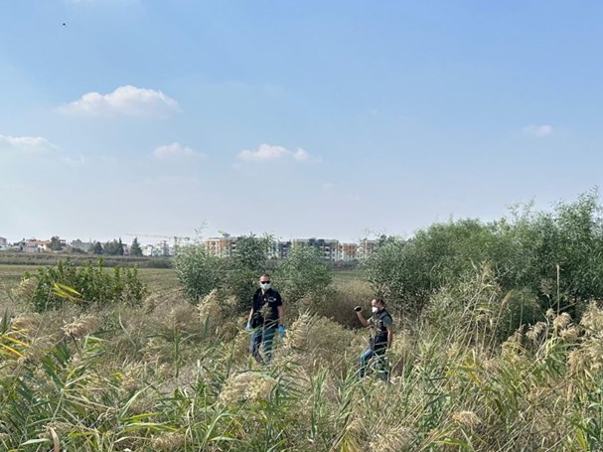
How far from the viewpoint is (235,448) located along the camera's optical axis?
12.0 feet

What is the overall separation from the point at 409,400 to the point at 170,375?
1.66 m

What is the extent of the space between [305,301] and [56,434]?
46.4 feet

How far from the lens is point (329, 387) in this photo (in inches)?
173

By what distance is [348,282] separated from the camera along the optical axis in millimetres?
19351

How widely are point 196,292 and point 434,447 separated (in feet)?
48.2

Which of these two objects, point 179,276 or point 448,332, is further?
point 179,276

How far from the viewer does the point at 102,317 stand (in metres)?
4.89

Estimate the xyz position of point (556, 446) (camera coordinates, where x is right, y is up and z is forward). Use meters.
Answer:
(1.59, -1.38, 3.74)

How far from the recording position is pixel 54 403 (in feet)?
12.3

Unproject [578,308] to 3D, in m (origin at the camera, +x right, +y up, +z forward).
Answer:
(5.64, -1.69, 12.31)

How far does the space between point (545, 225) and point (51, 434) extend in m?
14.7

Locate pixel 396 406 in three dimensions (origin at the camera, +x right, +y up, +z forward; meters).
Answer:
(0.60, -1.14, 3.85)

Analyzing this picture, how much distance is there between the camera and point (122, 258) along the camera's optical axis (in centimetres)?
3538

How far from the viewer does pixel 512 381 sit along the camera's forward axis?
4049 mm

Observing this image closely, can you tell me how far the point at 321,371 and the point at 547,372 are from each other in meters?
1.58

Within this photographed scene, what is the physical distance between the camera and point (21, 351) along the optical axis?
392cm

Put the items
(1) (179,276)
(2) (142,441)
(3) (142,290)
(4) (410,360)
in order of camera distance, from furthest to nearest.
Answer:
(1) (179,276)
(3) (142,290)
(4) (410,360)
(2) (142,441)

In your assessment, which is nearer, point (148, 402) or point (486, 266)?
point (148, 402)

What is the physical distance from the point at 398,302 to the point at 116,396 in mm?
14275

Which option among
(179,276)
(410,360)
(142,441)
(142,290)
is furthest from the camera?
(179,276)

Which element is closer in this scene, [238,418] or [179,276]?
[238,418]

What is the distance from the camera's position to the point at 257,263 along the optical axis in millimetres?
18863
